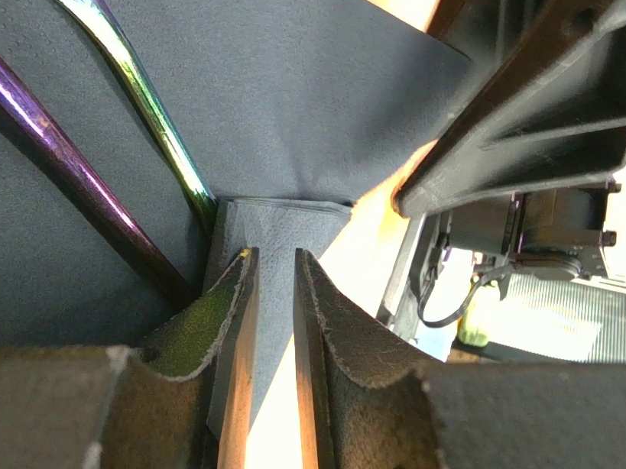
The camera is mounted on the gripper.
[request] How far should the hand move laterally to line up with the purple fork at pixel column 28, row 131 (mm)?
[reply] Approximately 40 mm to the left.
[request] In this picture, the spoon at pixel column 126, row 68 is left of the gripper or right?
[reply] left
